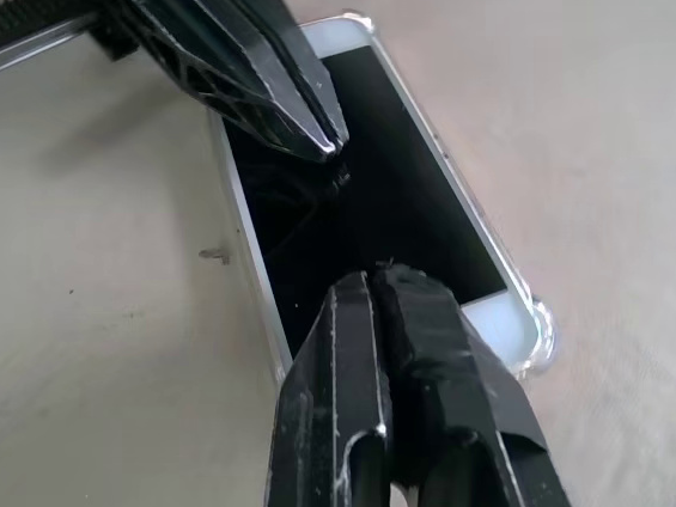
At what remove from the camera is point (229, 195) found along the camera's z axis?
0.12 meters

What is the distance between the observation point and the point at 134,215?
12.3cm

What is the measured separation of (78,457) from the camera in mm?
97

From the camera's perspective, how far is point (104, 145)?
5.23 inches

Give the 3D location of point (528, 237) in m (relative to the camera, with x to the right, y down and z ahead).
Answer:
(0.046, -0.004, 0.115)

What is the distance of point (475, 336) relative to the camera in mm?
70

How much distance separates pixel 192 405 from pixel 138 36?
0.288 ft

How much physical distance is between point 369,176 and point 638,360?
73 mm

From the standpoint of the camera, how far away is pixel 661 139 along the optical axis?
126 mm

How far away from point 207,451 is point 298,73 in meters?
0.08

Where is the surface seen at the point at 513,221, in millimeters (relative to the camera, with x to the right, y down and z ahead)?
(43, -8, 117)

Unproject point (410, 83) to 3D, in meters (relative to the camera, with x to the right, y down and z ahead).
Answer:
(0.021, -0.049, 0.136)

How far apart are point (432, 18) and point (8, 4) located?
11.8 cm

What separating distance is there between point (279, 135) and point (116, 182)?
53 mm

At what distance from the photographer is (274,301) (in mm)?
105

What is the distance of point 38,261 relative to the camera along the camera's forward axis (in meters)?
0.12

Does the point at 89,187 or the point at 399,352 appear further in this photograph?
the point at 89,187

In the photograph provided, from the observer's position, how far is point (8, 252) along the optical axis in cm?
11.9

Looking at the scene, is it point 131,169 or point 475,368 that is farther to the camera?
point 131,169

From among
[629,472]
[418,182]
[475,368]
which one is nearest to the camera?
[475,368]

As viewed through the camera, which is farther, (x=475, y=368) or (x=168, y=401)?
(x=168, y=401)

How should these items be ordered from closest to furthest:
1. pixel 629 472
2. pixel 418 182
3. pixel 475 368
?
pixel 475 368, pixel 629 472, pixel 418 182
